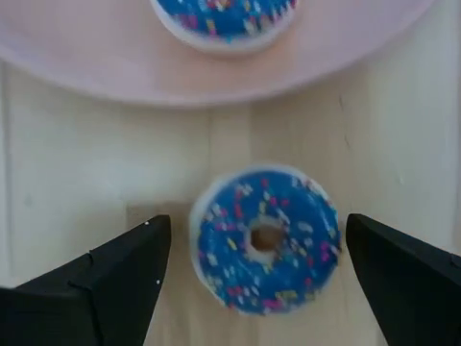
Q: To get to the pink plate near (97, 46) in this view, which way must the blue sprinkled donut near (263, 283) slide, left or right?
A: Left.
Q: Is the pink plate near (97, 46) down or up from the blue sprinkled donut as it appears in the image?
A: Up.
